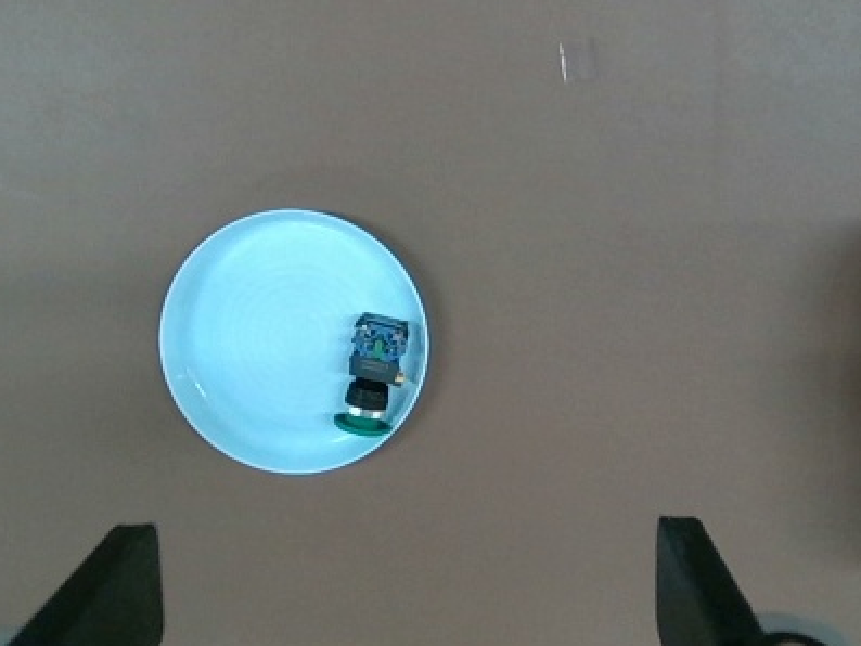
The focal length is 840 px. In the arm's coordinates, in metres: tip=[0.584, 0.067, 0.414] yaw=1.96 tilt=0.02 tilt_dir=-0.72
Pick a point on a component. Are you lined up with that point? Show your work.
Component: at (376, 373)
Going straight down, the gripper lands at: (466, 247)
Gap right in the image ≈ -0.061 m
Gap up in the image ≈ -0.081 m
Image right, in the arm's axes = (cos(yaw), sin(yaw)) = (cos(1.96), sin(1.96)) = (-0.379, 0.925)
Image up, in the arm's axes = (-sin(yaw), cos(yaw)) = (-0.925, -0.379)
Move = gap right · image right + gap up · image up = -0.061 · (-0.379, 0.925) + (-0.081) · (-0.925, -0.379) = (0.098, -0.026) m
Target = tip + move = (0.584, 0.067) + (0.098, -0.026) = (0.682, 0.041) m
Distance to move = √(0.098² + (-0.026)²) = 0.101 m
Lined up (within 0.02 m)? 0.101 ≥ 0.02, so no
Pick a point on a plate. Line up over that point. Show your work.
Plate: at (254, 341)
Going straight down, the gripper lands at: (466, 247)
Gap right in the image ≈ -0.149 m
Gap up in the image ≈ -0.064 m
Image right, in the arm's axes = (cos(yaw), sin(yaw)) = (cos(1.96), sin(1.96)) = (-0.379, 0.925)
Image up, in the arm's axes = (-sin(yaw), cos(yaw)) = (-0.925, -0.379)
Move = gap right · image right + gap up · image up = -0.149 · (-0.379, 0.925) + (-0.064) · (-0.925, -0.379) = (0.116, -0.114) m
Target = tip + move = (0.584, 0.067) + (0.116, -0.114) = (0.700, -0.047) m
Distance to move = √(0.116² + (-0.114)²) = 0.163 m
Already lined up (within 0.02 m)? 0.163 ≥ 0.02, so no
